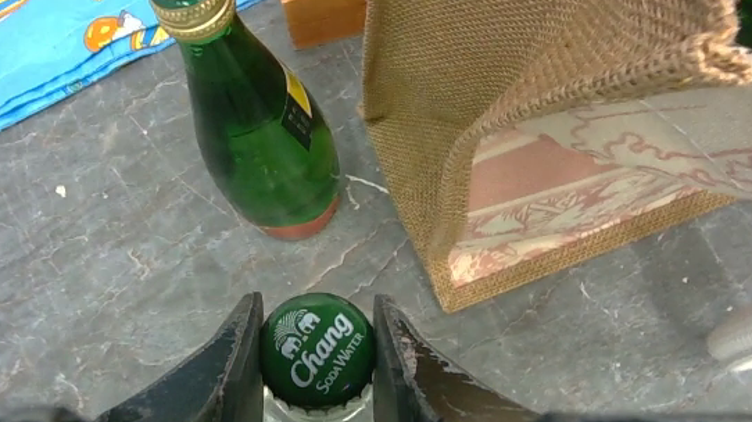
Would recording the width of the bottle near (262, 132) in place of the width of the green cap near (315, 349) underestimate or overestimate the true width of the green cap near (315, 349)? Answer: overestimate
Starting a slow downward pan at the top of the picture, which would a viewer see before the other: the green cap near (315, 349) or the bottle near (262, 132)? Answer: the bottle
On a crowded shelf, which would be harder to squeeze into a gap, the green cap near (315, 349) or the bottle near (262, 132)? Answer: the bottle
